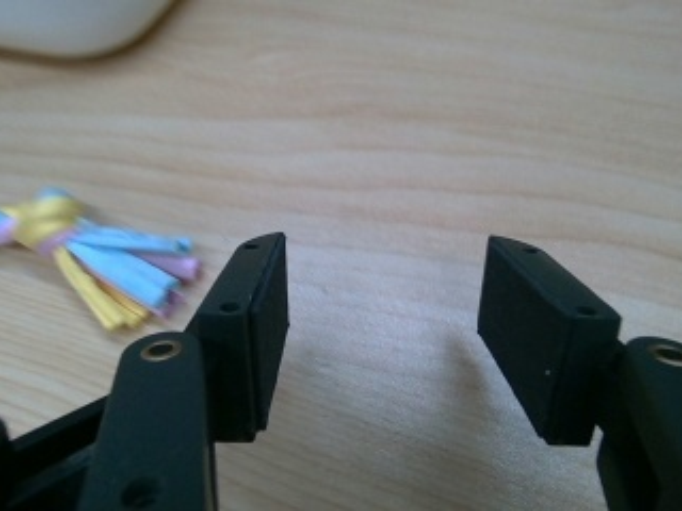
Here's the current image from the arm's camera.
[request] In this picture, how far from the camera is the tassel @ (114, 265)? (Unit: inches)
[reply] The camera is 4.7 inches from the tassel @ (114, 265).
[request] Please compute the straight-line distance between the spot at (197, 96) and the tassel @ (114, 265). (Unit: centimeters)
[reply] 7.6 centimeters or so.
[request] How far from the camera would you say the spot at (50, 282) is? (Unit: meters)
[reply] About 0.127 meters from the camera.
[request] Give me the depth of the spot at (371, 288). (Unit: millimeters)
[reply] Around 126 millimeters.
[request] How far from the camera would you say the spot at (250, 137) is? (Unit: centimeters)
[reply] 15.5 centimeters, roughly.
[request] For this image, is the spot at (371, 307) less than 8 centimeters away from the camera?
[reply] nope
